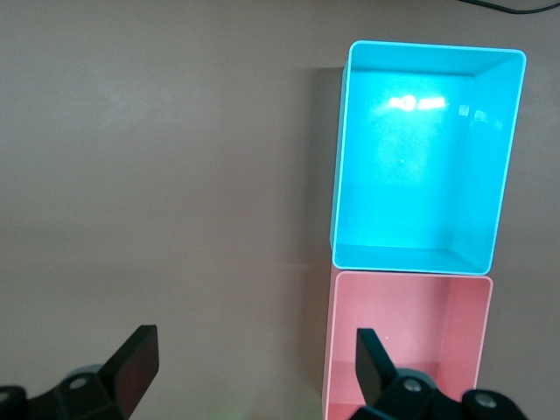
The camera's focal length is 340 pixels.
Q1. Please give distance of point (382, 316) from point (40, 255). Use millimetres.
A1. 631

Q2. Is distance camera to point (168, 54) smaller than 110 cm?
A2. yes

